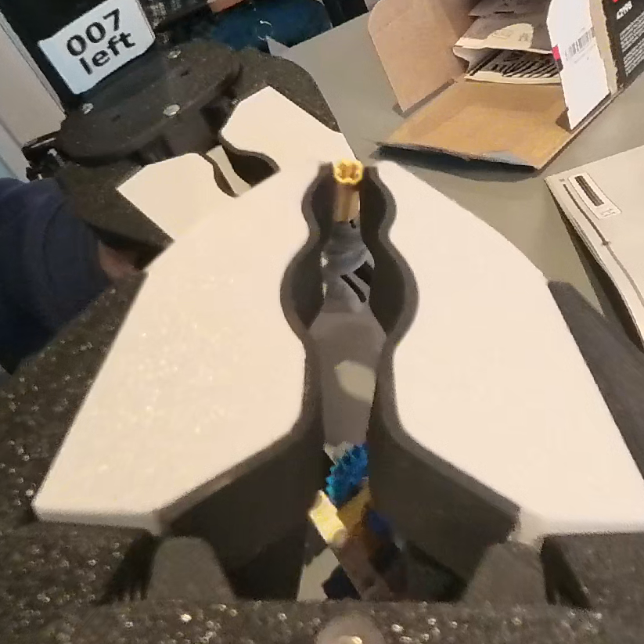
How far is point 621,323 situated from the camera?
9.96 inches

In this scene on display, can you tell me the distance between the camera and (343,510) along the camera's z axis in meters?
0.187

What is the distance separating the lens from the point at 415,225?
106mm

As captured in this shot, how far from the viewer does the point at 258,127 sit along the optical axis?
20.1 cm

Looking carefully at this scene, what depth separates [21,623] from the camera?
6.1cm

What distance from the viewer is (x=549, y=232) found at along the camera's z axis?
307 millimetres

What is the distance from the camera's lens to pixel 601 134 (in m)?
0.341

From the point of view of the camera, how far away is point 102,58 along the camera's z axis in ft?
0.757
